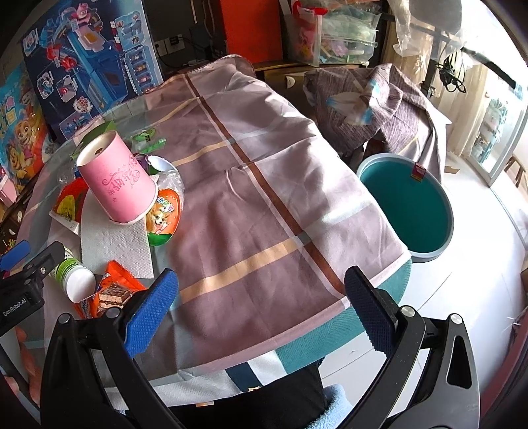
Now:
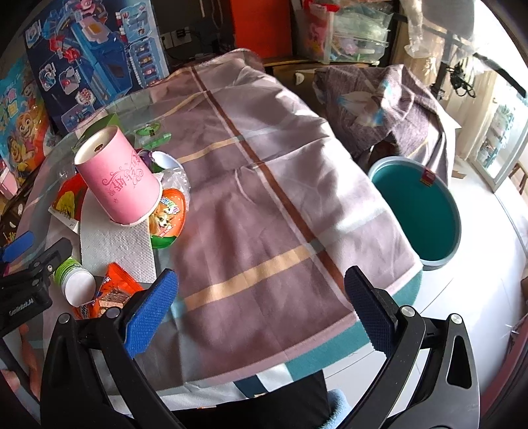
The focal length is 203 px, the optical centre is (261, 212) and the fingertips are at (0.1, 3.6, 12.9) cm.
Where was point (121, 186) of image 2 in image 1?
[119, 186]
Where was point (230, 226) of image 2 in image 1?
[222, 222]
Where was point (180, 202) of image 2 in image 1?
[174, 201]
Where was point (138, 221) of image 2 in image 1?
[136, 219]
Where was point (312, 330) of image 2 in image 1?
[301, 317]
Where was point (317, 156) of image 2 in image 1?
[304, 155]
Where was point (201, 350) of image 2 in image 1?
[194, 339]
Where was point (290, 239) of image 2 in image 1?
[278, 233]
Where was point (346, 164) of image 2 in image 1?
[332, 161]
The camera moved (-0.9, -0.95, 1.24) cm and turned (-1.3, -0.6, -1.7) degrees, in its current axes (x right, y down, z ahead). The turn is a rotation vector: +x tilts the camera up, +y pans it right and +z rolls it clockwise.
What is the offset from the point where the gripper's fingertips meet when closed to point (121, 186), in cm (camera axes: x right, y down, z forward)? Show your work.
Match in image 1: (119, 186)
Lens distortion: too large to triangulate
Estimated depth ≈ 14.6 cm
Right of the camera ≈ -12.2 cm
Down from the camera ≈ -2.3 cm
From the fingertips = (right, down, depth) - fingertips = (-12.2, -2.3, 14.6) - (0.1, 3.6, 12.9) = (-12.3, -5.9, 1.7) cm
Between the fingers? no
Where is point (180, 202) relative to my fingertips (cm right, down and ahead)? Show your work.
Match in image 1: (174, 201)
Lens distortion: small
Corrected for the turn = (174, 201) rotated by (1.3, 0.6, 1.7) degrees = (177, 194)
Parallax in y = 194 - 202 = -8 px, too small to triangulate
Estimated depth ≈ 20.8 cm
Right of the camera ≈ -8.8 cm
Down from the camera ≈ -1.1 cm
From the fingertips = (right, down, depth) - fingertips = (-8.8, -1.1, 20.8) - (0.1, 3.6, 12.9) = (-8.9, -4.7, 7.9) cm
Between the fingers? no
